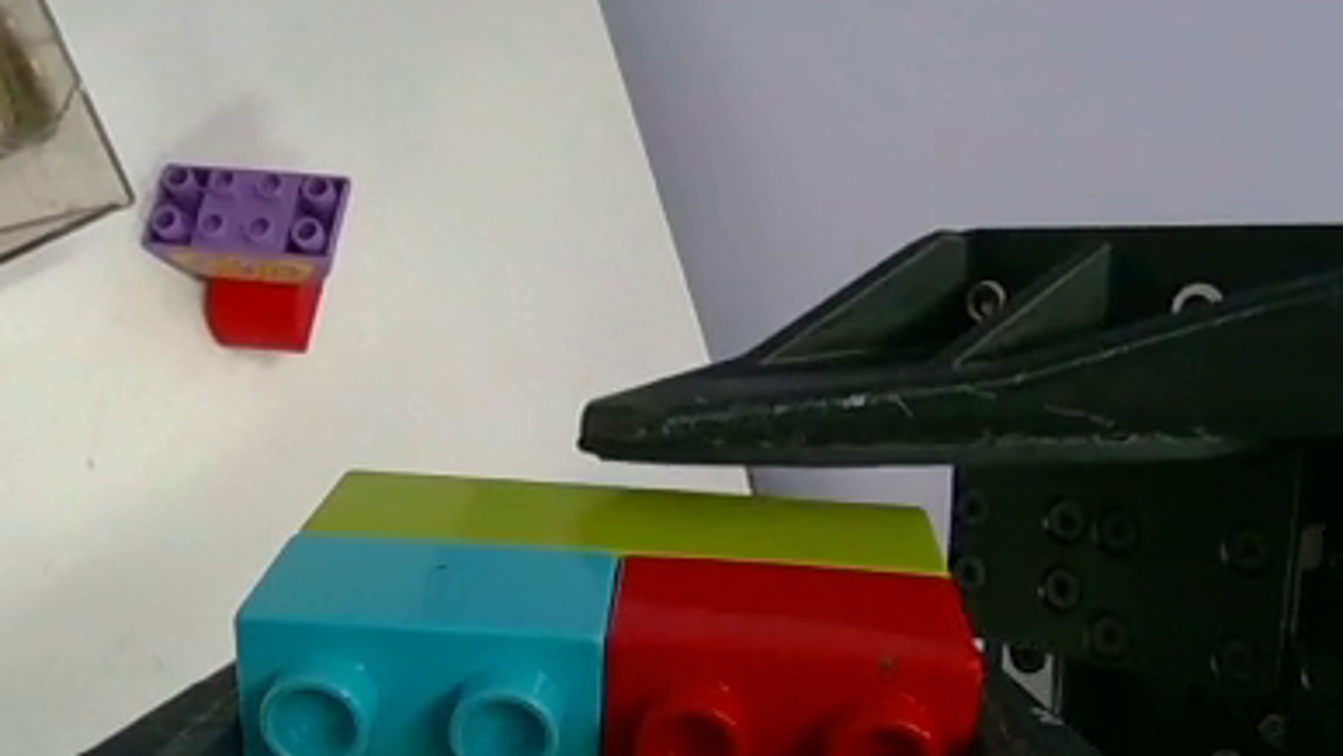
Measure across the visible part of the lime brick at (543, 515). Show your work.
Actual size: about 6.1 cm
Edges: (329, 501), (935, 541)
Size in pixels = sqrt((935 - 329)^2 + (541 - 501)^2) = 607 px
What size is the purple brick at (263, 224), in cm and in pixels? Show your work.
Actual size: about 6.1 cm
Edges: (149, 213), (339, 232)
Size in pixels = sqrt((339 - 149)^2 + (232 - 213)^2) = 191 px
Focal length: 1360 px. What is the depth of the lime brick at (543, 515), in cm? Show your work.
Depth = focal length * actual size / size in pixels = 1360 * 6.1 / 607 = 13.7 cm
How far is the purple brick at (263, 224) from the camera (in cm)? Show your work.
Depth = focal length * actual size / size in pixels = 1360 * 6.1 / 191 = 43.4 cm
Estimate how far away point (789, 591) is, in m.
0.122
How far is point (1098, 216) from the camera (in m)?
0.693
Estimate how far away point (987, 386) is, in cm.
14.1
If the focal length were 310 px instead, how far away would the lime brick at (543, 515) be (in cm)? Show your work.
Depth = focal length * actual size / size in pixels = 310 * 6.1 / 607 = 3.1 cm
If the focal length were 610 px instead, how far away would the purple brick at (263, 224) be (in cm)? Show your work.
Depth = focal length * actual size / size in pixels = 610 * 6.1 / 191 = 19.5 cm
